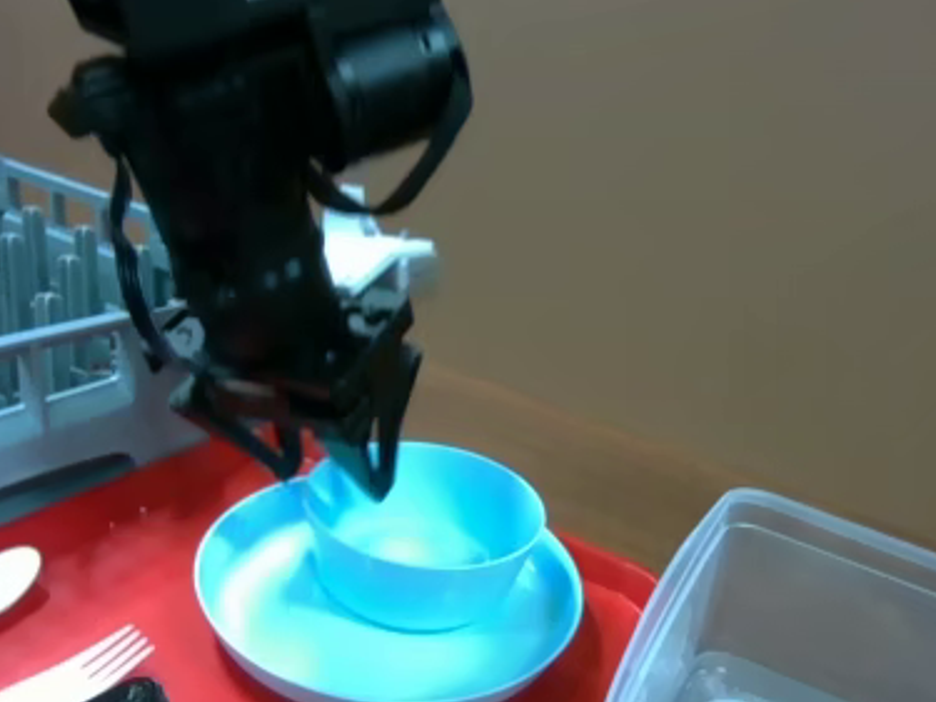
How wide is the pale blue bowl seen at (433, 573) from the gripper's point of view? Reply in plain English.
The real width of the pale blue bowl seen at (433, 573) is roughly 10.9 cm.
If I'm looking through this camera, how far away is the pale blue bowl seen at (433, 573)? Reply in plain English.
The pale blue bowl seen at (433, 573) sits 34.8 cm from the camera.
